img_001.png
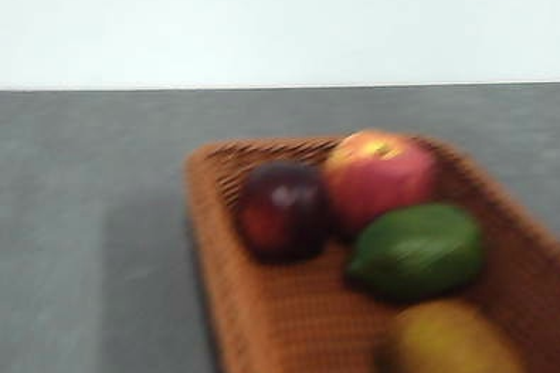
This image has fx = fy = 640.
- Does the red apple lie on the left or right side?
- Right
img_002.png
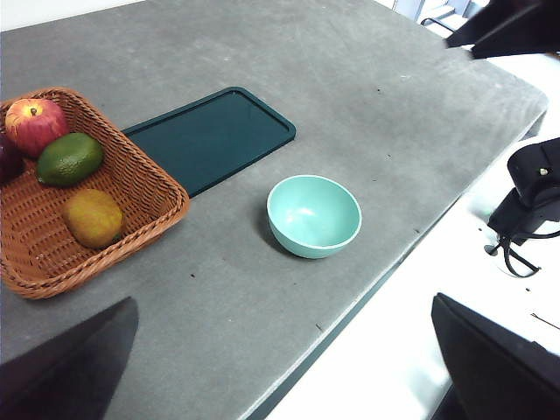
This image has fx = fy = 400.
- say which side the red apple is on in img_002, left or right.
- Left
